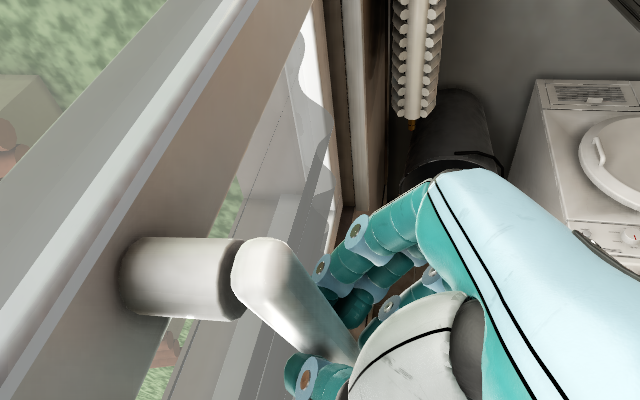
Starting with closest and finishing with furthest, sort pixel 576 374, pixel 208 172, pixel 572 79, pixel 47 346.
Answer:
pixel 576 374
pixel 47 346
pixel 208 172
pixel 572 79

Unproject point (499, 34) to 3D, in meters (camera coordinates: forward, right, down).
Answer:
(1.619, 0.654, -0.603)

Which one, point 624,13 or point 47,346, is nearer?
point 47,346

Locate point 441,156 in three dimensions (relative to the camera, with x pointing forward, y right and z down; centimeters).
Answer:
(149.8, 40.9, -14.7)

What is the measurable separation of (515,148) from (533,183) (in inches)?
15.63

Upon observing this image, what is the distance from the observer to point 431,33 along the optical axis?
3.294ft

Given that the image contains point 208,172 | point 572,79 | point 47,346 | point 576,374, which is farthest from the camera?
point 572,79

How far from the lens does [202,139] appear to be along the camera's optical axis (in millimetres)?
186

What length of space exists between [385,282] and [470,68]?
1.731 meters

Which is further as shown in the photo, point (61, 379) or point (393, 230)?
point (393, 230)

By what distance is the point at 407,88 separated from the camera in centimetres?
112.1

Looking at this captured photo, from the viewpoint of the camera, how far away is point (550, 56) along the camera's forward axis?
5.390ft

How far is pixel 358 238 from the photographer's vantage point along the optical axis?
171mm

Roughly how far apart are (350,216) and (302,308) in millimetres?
976

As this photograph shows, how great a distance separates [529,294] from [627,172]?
149.8 centimetres

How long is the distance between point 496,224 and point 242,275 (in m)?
0.067

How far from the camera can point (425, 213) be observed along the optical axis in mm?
130

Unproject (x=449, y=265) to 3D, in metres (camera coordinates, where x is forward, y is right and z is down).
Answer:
(0.111, 0.032, 0.016)

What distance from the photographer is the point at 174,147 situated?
0.167m

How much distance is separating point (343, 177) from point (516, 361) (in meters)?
0.988

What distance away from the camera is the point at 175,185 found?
0.550 ft

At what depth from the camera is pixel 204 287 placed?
0.423 ft
